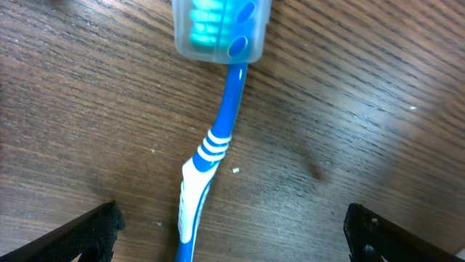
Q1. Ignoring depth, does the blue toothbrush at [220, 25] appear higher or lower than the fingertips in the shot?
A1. higher

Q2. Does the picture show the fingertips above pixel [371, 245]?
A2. yes

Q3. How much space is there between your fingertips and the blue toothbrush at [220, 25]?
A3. 7 centimetres

